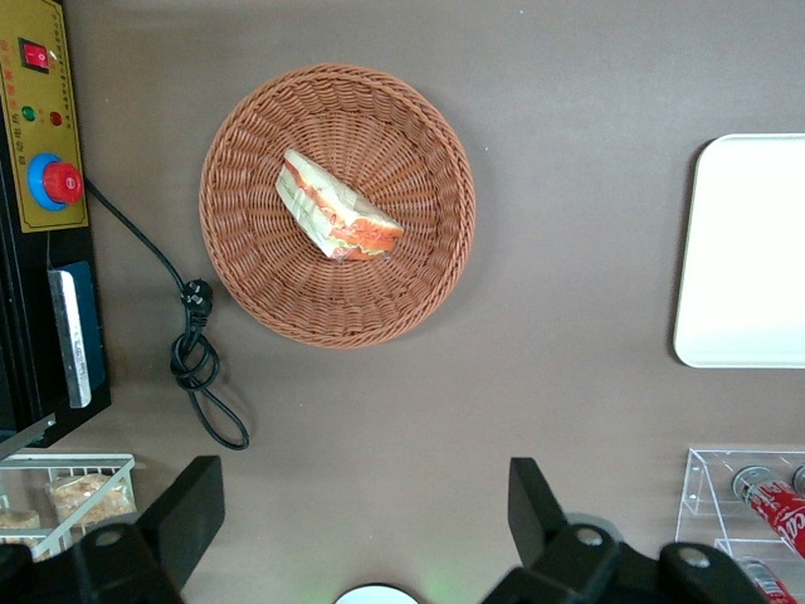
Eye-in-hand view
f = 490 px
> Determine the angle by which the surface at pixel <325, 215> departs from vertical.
about 45 degrees
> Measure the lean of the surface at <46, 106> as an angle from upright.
about 4 degrees
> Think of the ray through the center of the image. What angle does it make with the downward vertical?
about 13 degrees
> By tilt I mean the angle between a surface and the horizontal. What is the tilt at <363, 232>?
about 64 degrees
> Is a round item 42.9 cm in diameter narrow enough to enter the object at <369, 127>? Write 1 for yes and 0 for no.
0
